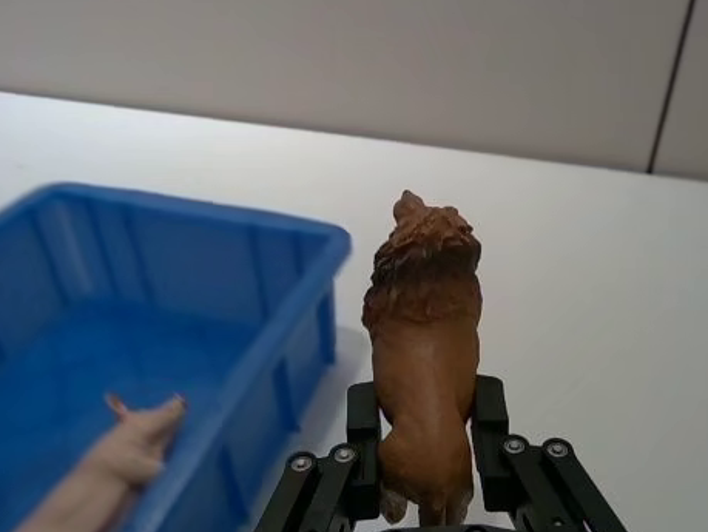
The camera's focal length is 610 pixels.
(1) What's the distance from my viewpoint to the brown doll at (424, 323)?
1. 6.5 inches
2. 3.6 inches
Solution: 1
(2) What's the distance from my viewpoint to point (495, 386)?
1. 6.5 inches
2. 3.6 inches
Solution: 1
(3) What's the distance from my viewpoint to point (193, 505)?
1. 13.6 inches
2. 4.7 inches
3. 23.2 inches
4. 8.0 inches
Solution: 4
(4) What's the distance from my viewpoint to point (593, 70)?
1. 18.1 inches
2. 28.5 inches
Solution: 1
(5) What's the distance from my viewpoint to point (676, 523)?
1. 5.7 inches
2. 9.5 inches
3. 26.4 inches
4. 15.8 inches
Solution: 2
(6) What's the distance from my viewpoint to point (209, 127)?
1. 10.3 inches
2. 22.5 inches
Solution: 2
